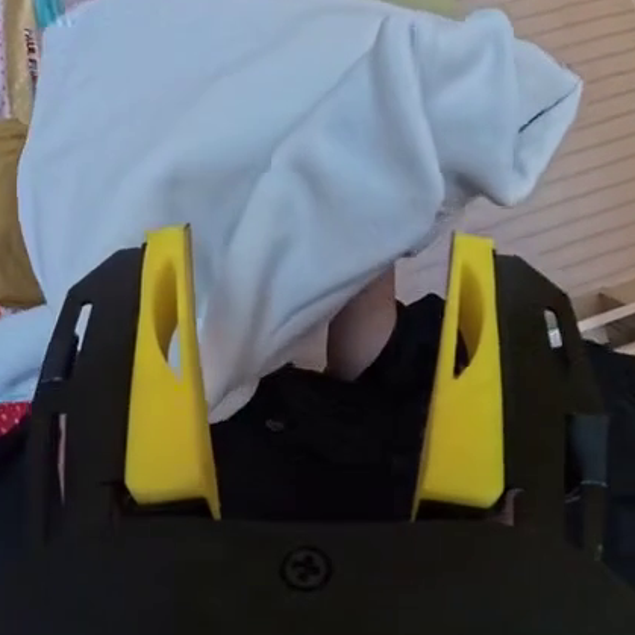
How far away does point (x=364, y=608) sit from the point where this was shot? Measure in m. 0.049 m
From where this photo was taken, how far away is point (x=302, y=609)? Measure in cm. 4.9 cm
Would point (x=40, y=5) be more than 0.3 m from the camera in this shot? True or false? true
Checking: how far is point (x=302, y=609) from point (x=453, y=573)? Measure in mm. 20 mm
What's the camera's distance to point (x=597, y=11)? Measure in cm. 178.3 cm
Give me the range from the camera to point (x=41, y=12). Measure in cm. 67.9 cm
